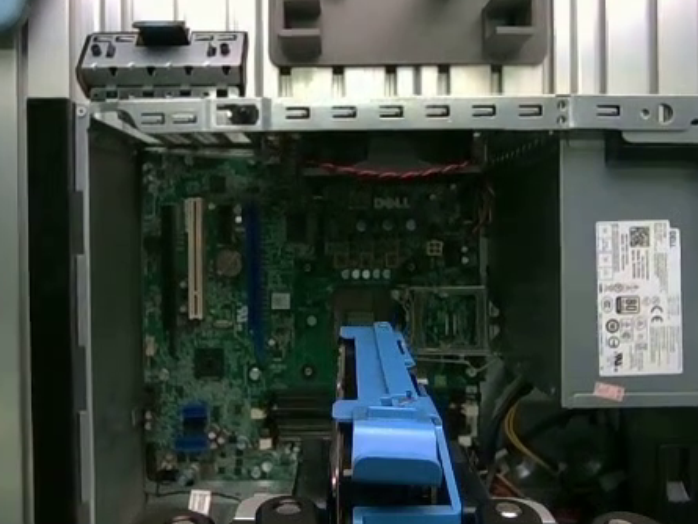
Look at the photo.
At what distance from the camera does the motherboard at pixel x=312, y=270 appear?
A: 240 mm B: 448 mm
B
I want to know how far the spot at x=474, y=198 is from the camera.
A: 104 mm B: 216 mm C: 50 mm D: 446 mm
D
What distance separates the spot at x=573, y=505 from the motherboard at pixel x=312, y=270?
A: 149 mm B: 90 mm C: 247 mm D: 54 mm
C
